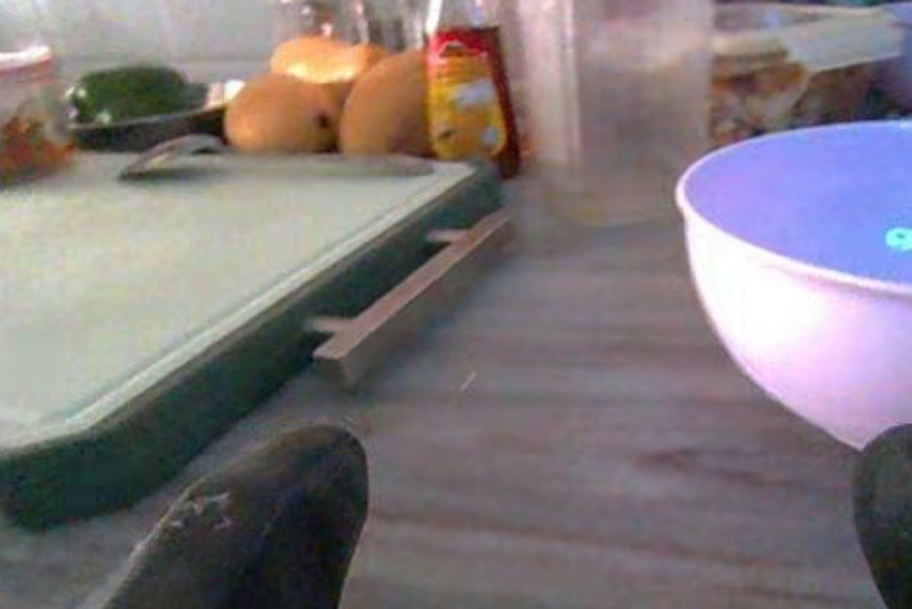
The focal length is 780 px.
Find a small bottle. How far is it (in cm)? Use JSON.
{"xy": [472, 124], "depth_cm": 42.1}
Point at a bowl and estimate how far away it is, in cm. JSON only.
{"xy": [897, 267], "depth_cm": 24.0}
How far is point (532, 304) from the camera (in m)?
0.293
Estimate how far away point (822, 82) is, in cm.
41.4
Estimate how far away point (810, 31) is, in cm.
38.9
